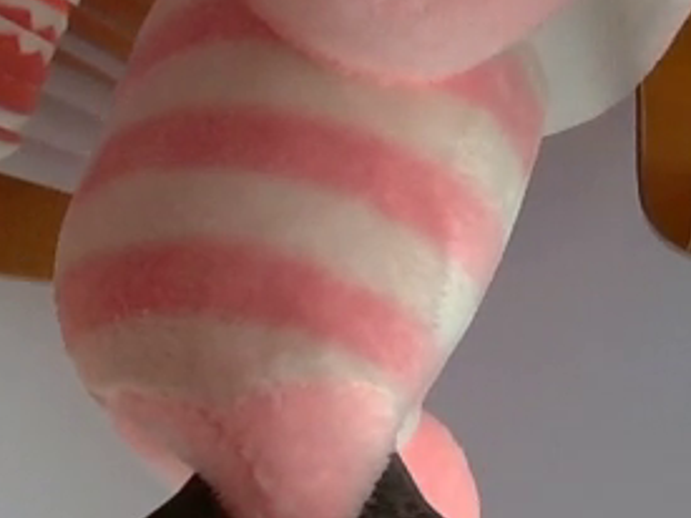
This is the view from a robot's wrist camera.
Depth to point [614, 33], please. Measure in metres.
0.142 metres
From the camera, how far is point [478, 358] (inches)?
11.6 inches
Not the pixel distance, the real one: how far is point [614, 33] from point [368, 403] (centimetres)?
6.7 centimetres
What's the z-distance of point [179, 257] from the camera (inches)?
4.5 inches
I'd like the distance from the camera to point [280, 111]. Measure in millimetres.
120 millimetres
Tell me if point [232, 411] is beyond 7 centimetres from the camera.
Yes
